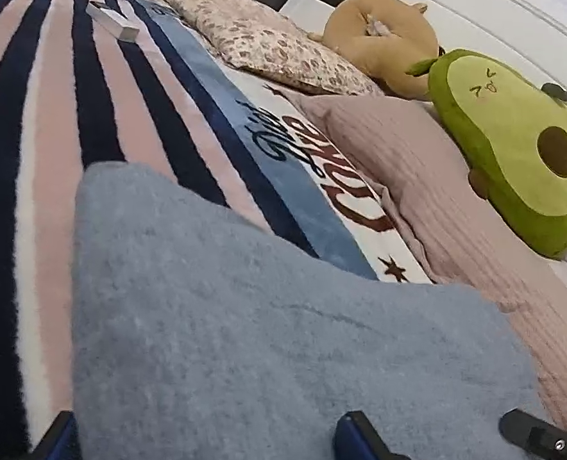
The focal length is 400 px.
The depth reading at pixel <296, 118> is 21.3 inches.
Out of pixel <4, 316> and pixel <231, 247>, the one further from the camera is pixel <231, 247>.
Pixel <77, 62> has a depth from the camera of 13.4 inches.
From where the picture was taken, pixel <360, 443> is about 3.7 inches away.
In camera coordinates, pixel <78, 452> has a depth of 3.3 inches.
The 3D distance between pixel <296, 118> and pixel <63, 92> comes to 13.0 inches.
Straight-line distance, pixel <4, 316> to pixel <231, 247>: 3.8 inches.
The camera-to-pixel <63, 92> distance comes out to 10.9 inches.
